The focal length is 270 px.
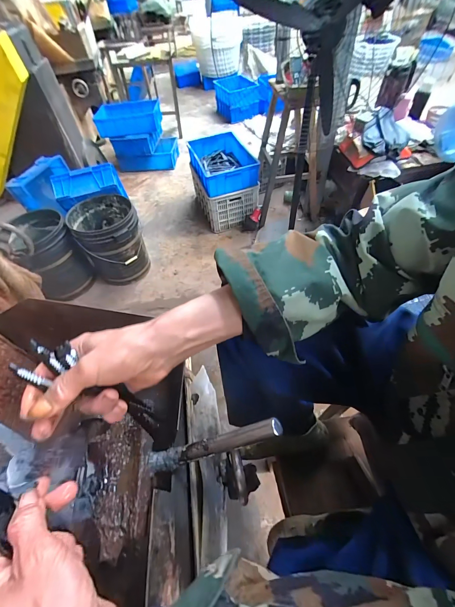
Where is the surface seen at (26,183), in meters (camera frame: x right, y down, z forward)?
(-1.247, -0.740, 1.696)

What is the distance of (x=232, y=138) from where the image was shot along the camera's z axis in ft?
6.85

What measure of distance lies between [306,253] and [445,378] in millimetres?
175

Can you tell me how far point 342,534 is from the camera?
45.9 centimetres

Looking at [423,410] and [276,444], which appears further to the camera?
[276,444]

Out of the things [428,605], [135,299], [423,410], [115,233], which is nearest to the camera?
[428,605]

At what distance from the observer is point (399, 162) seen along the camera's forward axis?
1524 mm

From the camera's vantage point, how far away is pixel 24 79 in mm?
1772

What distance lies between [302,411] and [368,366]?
275 millimetres

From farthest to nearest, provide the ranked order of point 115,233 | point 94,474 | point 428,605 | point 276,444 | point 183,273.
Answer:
1. point 183,273
2. point 115,233
3. point 276,444
4. point 94,474
5. point 428,605

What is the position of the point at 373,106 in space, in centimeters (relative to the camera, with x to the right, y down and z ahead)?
(100.4, -135.3, 187.8)

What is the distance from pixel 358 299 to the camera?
11.95 inches

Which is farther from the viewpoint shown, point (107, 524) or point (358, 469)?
point (358, 469)

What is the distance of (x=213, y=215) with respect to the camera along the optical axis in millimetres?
1918

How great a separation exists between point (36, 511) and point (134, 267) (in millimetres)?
1604

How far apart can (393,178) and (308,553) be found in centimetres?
176.2

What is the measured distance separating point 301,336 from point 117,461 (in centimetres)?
27.5

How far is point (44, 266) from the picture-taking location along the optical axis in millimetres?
1554

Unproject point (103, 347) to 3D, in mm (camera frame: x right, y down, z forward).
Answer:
(-114, 41, 252)

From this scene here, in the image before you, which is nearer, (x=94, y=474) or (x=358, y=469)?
(x=94, y=474)

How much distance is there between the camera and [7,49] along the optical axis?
1655 millimetres

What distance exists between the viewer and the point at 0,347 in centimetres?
43.9

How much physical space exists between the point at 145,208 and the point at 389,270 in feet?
8.00
